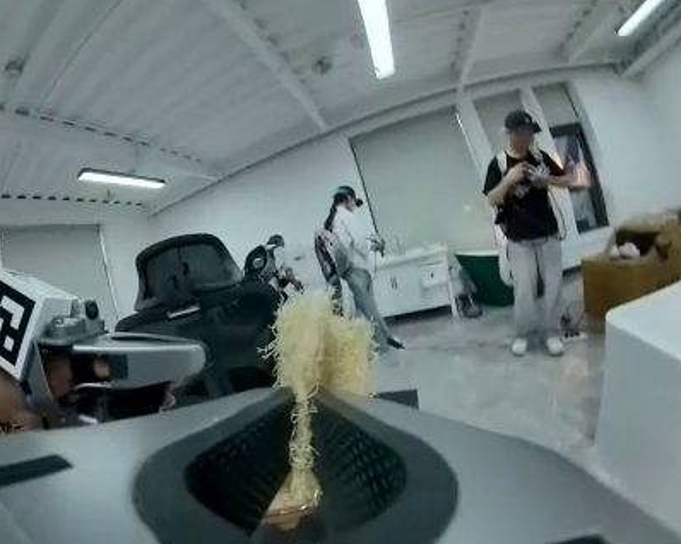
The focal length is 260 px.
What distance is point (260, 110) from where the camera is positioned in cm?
262.8

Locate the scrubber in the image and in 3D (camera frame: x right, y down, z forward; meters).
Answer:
(313, 339), at (-0.011, 0.028, 0.104)

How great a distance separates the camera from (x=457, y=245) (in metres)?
3.371

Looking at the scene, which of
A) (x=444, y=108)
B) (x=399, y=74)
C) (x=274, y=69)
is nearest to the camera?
(x=274, y=69)

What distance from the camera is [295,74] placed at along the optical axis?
7.037 ft

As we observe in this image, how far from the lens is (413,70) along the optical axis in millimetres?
2603

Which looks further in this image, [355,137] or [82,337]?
[355,137]

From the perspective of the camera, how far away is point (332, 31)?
1736 mm

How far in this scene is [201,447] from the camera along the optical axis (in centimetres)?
6.0

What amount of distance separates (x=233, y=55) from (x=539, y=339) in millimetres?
3401

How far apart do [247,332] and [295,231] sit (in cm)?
304.2

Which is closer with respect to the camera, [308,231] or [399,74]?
[399,74]

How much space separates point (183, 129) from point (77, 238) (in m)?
2.757

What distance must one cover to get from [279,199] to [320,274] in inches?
50.12

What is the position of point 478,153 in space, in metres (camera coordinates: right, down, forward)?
(1.835, -1.530, 3.047)

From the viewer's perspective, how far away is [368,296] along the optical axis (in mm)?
2223

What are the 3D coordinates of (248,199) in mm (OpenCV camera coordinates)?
(-1407, -1133, 3742)

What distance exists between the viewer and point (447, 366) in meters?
1.861
